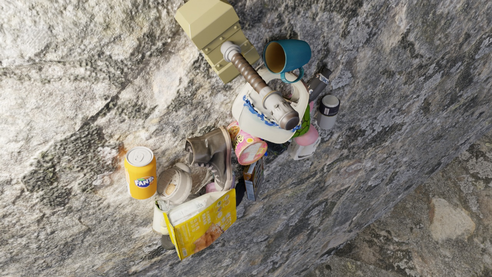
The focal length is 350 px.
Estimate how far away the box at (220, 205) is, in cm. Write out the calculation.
Edges: (212, 182), (212, 233)
Real size ≈ 17.3 cm
Size in pixels = 233 - 182 = 51 px
Depth = focal length · real size / size in pixels = 350 · 17.3 / 51 = 118.7 cm
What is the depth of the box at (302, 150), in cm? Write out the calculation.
Edges: (287, 149), (318, 145)
Real size ≈ 11.2 cm
Size in pixels = √((318 - 287)² + (149 - 145)²) = 31 px
Depth = focal length · real size / size in pixels = 350 · 11.2 / 31 = 126.5 cm
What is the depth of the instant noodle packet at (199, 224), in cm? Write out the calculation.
Edges: (169, 237), (236, 205)
Real size ≈ 22.3 cm
Size in pixels = √((236 - 169)² + (237 - 205)²) = 74 px
Depth = focal length · real size / size in pixels = 350 · 22.3 / 74 = 105.5 cm
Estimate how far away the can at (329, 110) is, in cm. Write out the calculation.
Edges: (331, 95), (323, 129)
Real size ≈ 12.0 cm
Size in pixels = √((331 - 323)² + (129 - 95)²) = 35 px
Depth = focal length · real size / size in pixels = 350 · 12.0 / 35 = 120.0 cm
